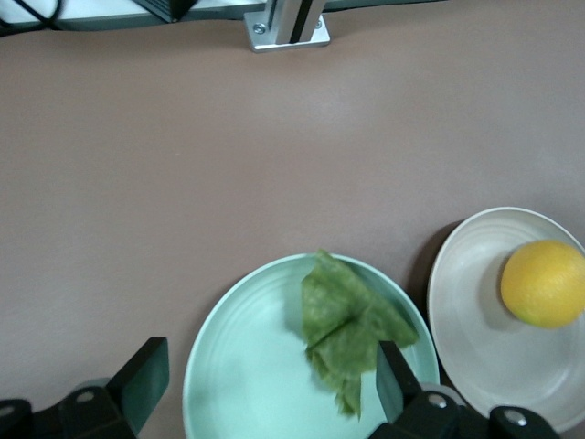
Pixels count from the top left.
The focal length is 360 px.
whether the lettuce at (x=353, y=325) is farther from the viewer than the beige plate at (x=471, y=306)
Nope
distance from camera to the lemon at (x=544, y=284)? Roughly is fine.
Its depth is about 30 cm.
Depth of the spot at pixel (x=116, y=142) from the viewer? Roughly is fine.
It's 30 cm away.
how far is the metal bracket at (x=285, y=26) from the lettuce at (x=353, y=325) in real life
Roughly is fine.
Somewhere around 27 cm.
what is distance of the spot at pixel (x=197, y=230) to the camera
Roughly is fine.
Maybe 29 cm.
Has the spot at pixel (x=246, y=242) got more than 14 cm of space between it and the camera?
Yep
